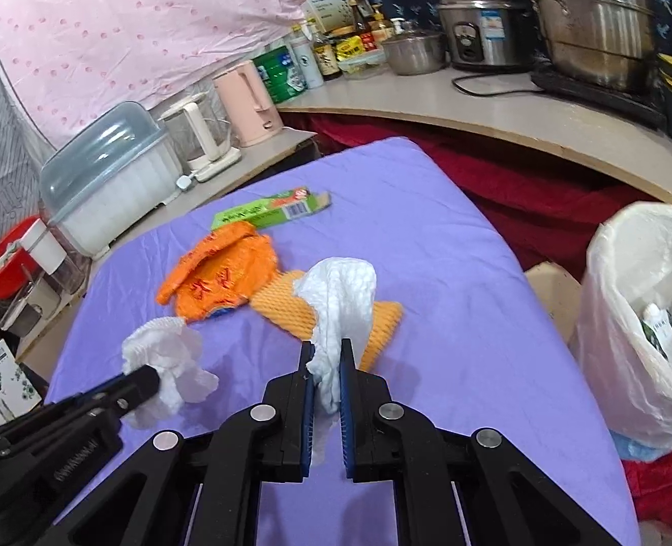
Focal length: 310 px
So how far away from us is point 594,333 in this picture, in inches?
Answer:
7.7 inches
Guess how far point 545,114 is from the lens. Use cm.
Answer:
38.4 centimetres
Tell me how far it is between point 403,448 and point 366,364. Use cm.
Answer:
17.8 centimetres
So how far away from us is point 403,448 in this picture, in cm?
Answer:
6.2 centimetres
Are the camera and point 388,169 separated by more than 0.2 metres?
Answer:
yes
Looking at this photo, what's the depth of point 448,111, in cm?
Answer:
47.2 centimetres
